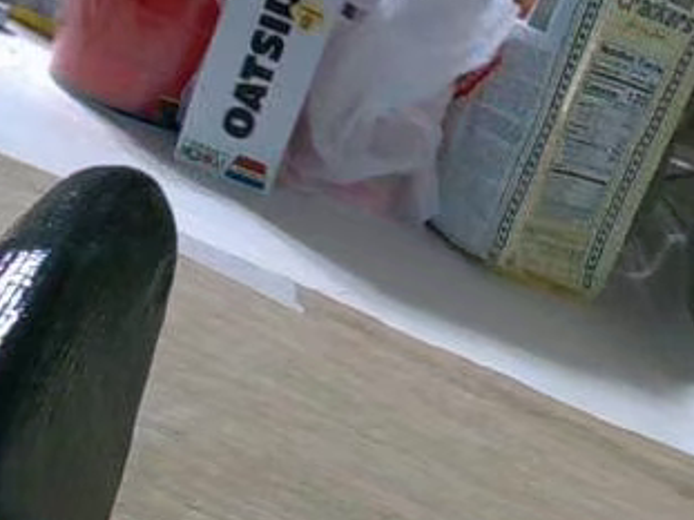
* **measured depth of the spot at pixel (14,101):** 0.385 m.
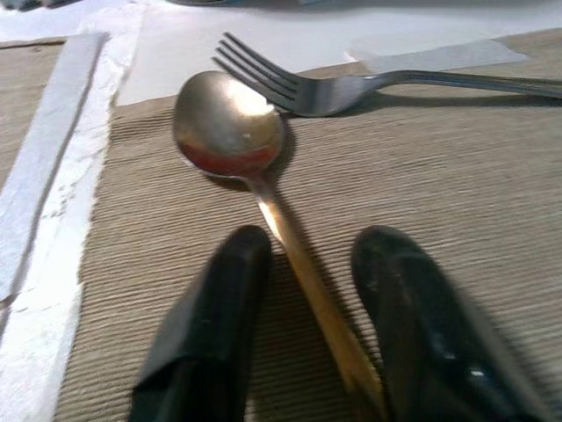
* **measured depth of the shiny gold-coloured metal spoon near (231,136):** 0.133 m.
